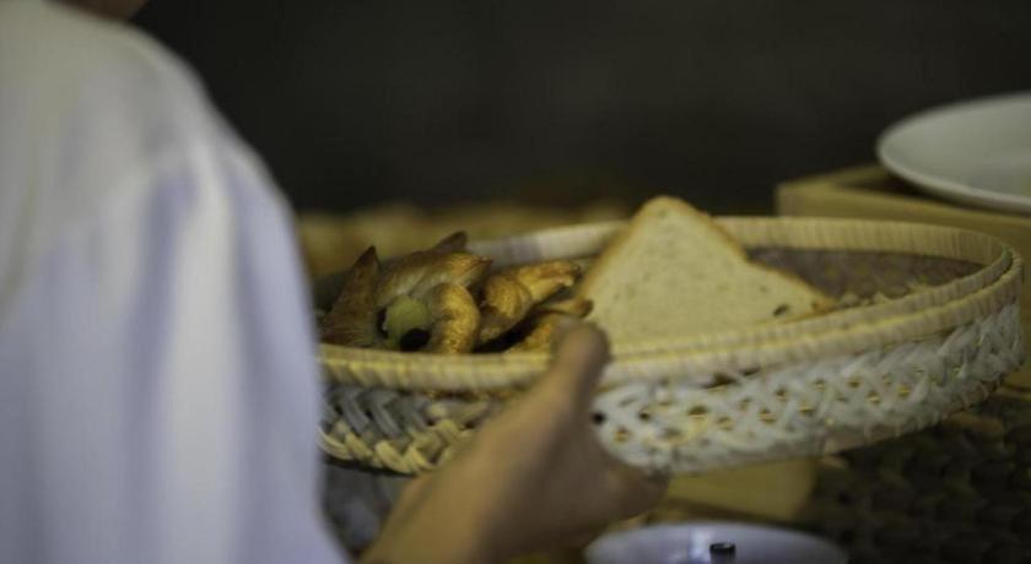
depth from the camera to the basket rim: 1.24 m
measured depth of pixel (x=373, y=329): 1.41 m
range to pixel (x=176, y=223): 0.98 m
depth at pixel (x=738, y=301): 1.49 m
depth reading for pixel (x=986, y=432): 1.54 m
